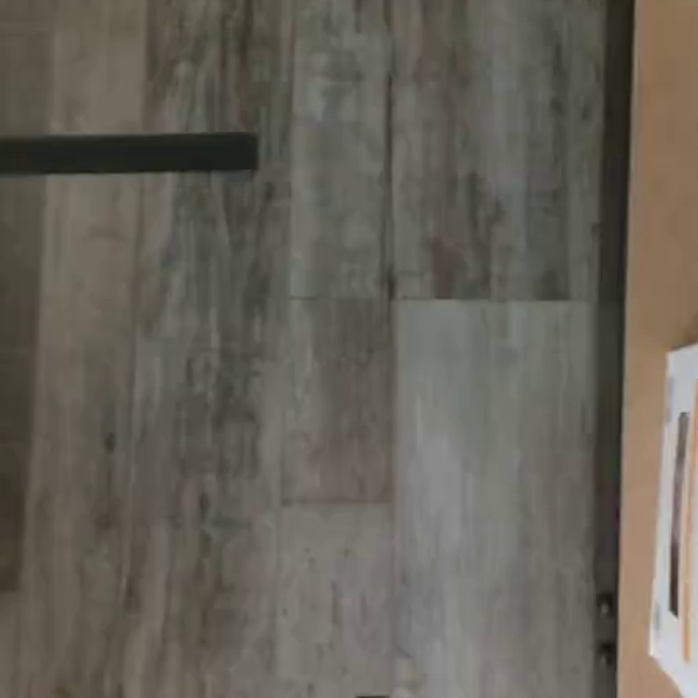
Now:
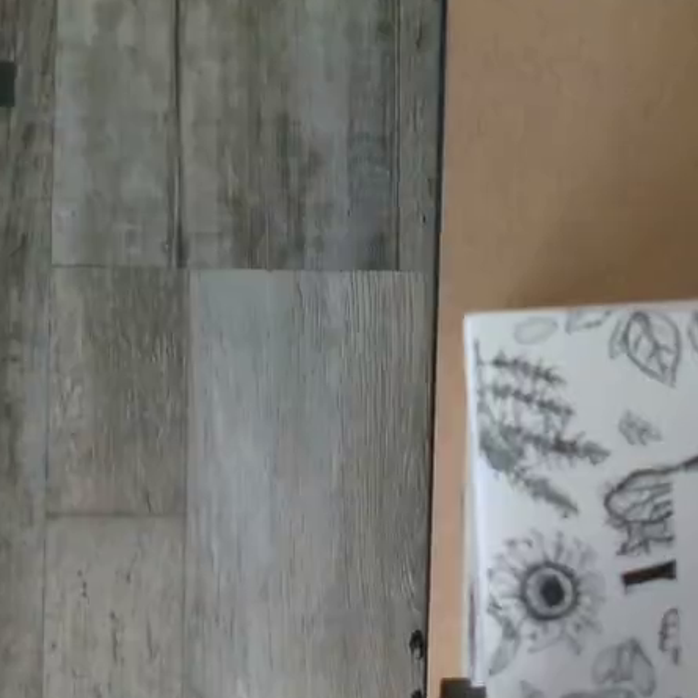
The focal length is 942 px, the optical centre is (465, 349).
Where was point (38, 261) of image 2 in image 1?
[276, 293]
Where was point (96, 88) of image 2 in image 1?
[324, 155]
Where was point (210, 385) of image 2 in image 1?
[414, 395]
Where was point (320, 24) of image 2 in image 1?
[504, 102]
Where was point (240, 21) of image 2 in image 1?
[439, 100]
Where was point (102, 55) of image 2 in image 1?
[329, 128]
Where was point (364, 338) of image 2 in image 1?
[539, 356]
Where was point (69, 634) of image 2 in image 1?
[299, 600]
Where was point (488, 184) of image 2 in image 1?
[666, 229]
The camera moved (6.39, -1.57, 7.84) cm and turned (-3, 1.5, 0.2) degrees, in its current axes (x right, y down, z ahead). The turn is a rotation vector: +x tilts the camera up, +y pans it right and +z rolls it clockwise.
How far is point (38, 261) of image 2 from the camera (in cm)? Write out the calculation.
In image 1: (276, 293)
Lens distortion: small
With the camera's turn undone = (276, 293) rotated by (3, -1.5, -0.2) degrees = (249, 244)
Shift in x = 249 - 38 = 211 px
Pixels from centre = 249 - 465 = -216 px
Depth = (focal length * move right - pixels from centre * move ahead) / shift = (942 * 6.39 - (-216) * 7.84) / 211 = (6019.38 - (-1693.44)) / 211 = 7712.82 / 211 = 36.6 cm
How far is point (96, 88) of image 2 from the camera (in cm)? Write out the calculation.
In image 1: (324, 155)
Lens distortion: small
With the camera's turn undone = (324, 155) rotated by (3, -1.5, -0.2) degrees = (296, 103)
Shift in x = 296 - 96 = 200 px
Pixels from centre = 296 - 465 = -169 px
Depth = (focal length * move right - pixels from centre * move ahead) / shift = (942 * 6.39 - (-169) * 7.84) / 200 = (6019.38 - (-1324.96)) / 200 = 7344.34 / 200 = 36.7 cm
